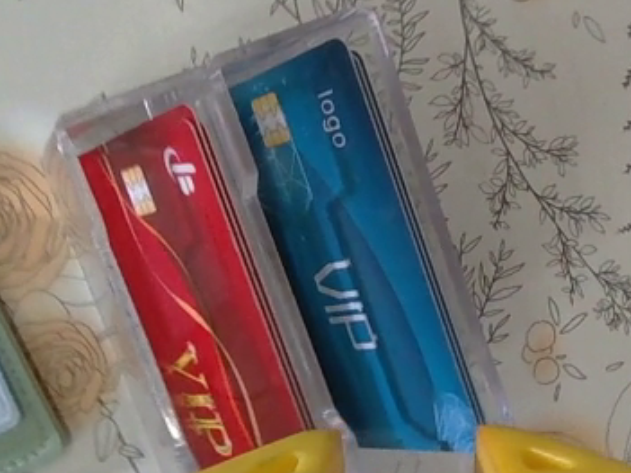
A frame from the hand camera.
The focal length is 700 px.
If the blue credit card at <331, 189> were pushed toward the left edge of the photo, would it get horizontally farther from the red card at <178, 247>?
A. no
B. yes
A
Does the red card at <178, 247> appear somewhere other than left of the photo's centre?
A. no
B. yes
A
